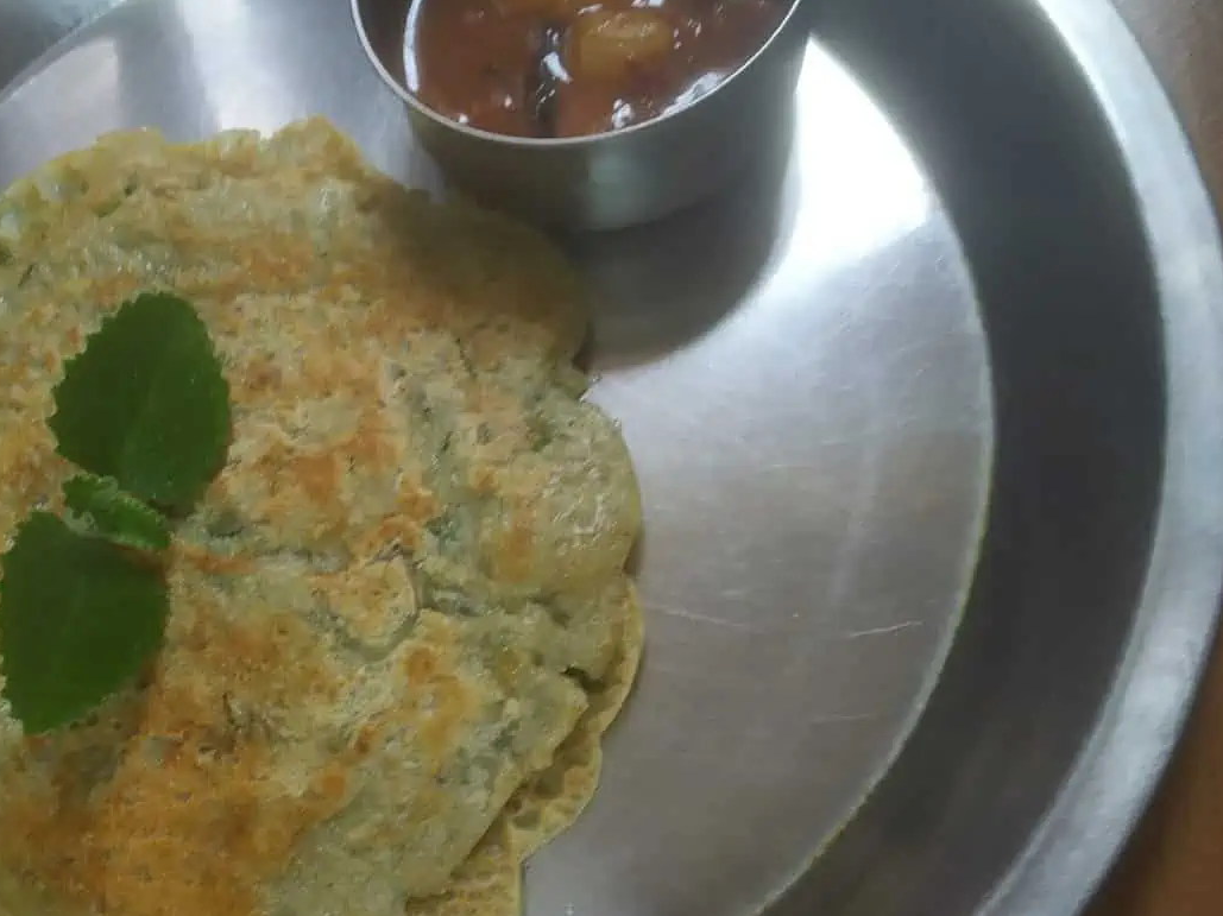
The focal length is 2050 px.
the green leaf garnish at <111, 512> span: 7.5 centimetres.
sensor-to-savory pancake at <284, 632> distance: 33.9 centimetres.
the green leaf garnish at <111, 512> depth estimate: 33.6 centimetres.
